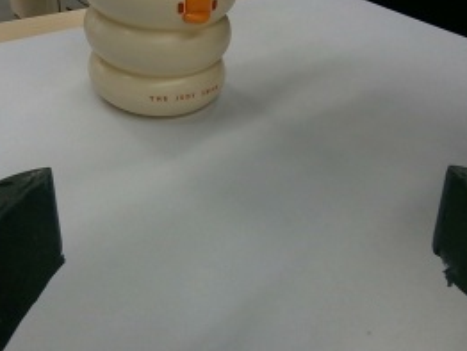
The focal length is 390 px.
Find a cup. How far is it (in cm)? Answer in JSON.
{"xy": [155, 20], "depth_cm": 23.2}
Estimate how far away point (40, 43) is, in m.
0.355
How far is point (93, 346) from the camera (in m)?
0.156
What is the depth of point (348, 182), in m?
0.253
